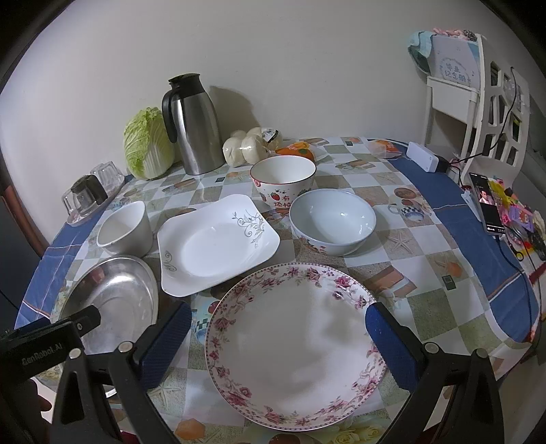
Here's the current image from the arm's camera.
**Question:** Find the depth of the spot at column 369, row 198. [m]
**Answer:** About 0.364 meters.

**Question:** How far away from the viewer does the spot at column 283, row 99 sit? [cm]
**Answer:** About 51.6 centimeters.

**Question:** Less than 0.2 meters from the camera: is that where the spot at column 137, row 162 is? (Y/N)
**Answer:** N.

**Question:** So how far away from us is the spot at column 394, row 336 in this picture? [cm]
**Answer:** About 7.2 centimeters.

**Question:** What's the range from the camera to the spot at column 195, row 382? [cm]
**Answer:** About 17.5 centimeters.

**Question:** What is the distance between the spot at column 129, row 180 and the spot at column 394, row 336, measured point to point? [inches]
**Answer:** About 31.6 inches.

